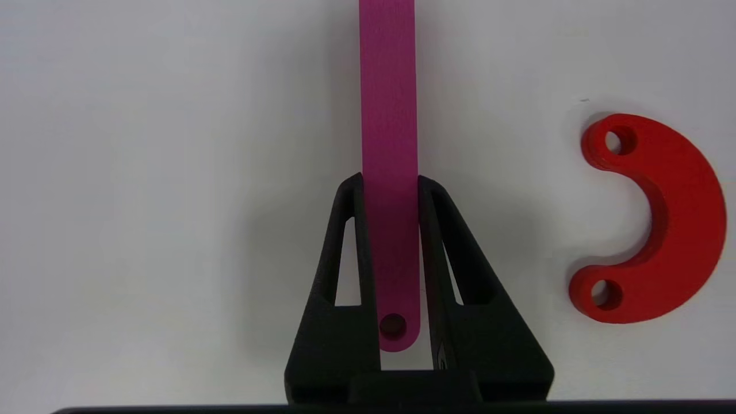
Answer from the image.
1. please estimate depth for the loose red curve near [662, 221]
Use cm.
12.3 cm
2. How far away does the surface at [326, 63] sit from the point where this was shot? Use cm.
13.7 cm
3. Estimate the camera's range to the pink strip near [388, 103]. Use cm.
10.8 cm
